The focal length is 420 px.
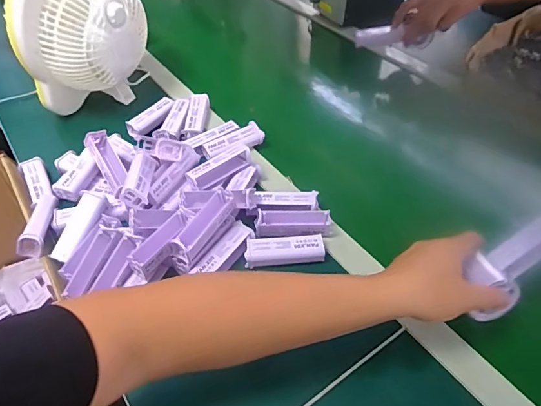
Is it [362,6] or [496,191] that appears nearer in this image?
[362,6]

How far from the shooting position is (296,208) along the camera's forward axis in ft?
1.908

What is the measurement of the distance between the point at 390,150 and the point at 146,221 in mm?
1323

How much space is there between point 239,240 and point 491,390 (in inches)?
12.57

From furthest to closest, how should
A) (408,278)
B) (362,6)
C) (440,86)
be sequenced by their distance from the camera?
(362,6)
(440,86)
(408,278)

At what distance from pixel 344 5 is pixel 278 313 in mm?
826

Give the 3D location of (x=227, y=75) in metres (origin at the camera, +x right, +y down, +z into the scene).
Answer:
(-0.195, -0.570, 1.846)

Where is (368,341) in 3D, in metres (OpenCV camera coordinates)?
(0.110, 0.157, 0.479)

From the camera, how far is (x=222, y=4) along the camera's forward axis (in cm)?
174.3

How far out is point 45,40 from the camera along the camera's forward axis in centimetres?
64.1

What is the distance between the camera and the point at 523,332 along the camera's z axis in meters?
0.497

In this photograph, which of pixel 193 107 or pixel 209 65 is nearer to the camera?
pixel 193 107

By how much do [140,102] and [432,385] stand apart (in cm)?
68.8

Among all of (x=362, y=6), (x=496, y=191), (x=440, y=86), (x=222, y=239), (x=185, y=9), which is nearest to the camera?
(x=222, y=239)

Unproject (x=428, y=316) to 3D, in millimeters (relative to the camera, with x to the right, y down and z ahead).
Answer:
(149, 108, 405)

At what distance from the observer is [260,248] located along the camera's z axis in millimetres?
535

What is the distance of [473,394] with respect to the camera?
43.9cm

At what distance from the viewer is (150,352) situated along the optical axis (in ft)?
1.054

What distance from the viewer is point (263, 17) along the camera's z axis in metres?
1.727

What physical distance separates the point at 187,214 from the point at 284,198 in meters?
0.142

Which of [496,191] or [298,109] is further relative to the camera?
[298,109]

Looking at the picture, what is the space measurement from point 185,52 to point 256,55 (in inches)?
13.04

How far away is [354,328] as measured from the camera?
39.4 centimetres
